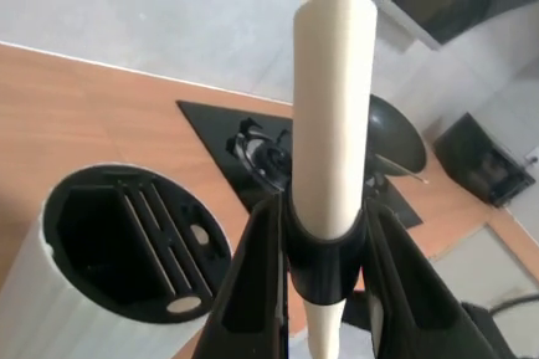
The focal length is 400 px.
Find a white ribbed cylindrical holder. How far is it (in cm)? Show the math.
Position in the image: (71, 336)
Edges: (13, 265), (179, 348)
Size in the image = √((179 − 13)² + (348 − 265)²) = 186 px
Physical size ≈ 11.7 cm
Distance = focal length × physical size / size in the image = 400 × 11.7 / 186 = 25.2 cm
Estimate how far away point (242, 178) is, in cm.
77.9
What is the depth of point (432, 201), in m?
1.236
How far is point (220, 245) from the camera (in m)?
0.317
